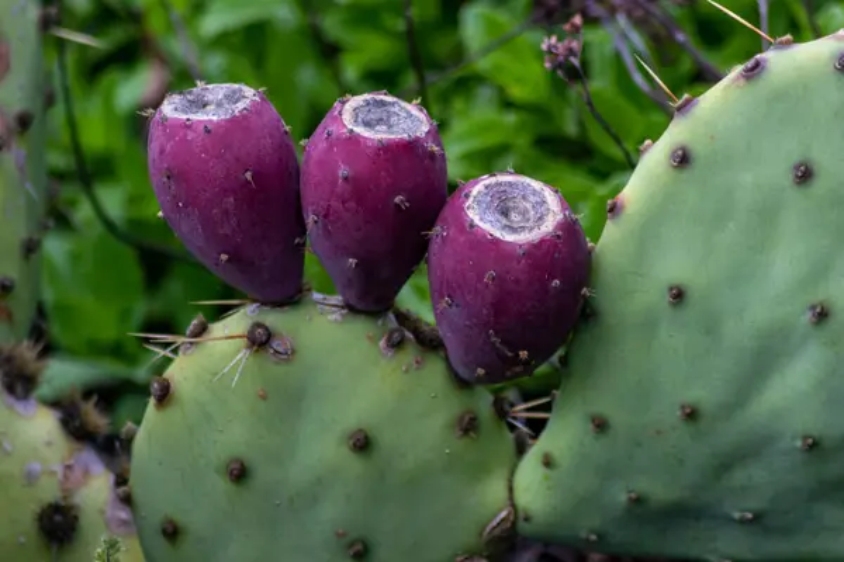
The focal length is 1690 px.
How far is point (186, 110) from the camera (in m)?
0.519
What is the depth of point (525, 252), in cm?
49.5
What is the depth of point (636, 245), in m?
0.524
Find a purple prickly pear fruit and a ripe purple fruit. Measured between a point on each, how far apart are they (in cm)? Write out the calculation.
Purple prickly pear fruit: pixel (372, 195), depth ≈ 50.6 cm
Ripe purple fruit: pixel (232, 186), depth ≈ 51.6 cm
Difference across the image ≈ 4.3 cm
Depth difference = 51.6 - 50.6 = 1.0 cm
Straight-line distance = sqrt(difference across the image^2 + depth difference^2) = sqrt(4.3^2 + 1.0^2) = 4.4 cm
